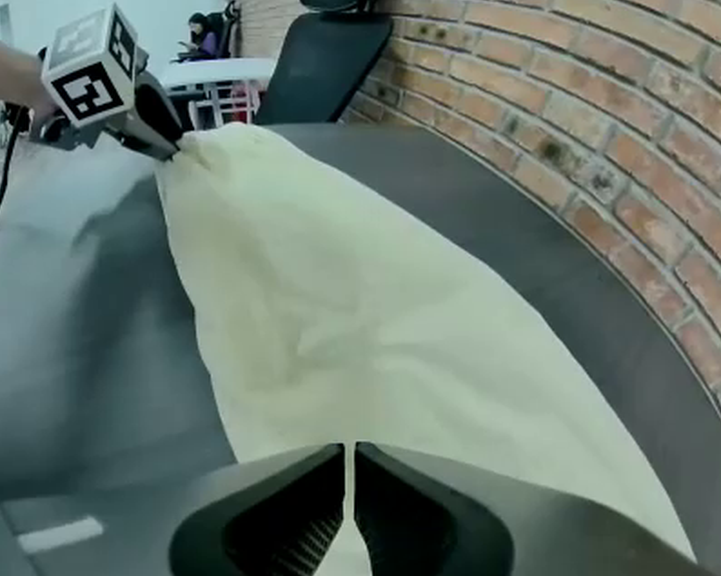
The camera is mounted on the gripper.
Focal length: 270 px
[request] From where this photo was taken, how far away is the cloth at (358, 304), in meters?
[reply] 0.197 meters
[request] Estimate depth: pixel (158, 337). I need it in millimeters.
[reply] 152 millimeters
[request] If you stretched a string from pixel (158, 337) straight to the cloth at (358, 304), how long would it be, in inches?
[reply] 5.4 inches
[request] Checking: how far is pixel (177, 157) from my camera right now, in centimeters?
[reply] 29.6 centimeters
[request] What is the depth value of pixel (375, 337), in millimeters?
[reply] 182 millimeters
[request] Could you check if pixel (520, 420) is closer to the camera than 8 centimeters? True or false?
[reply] false
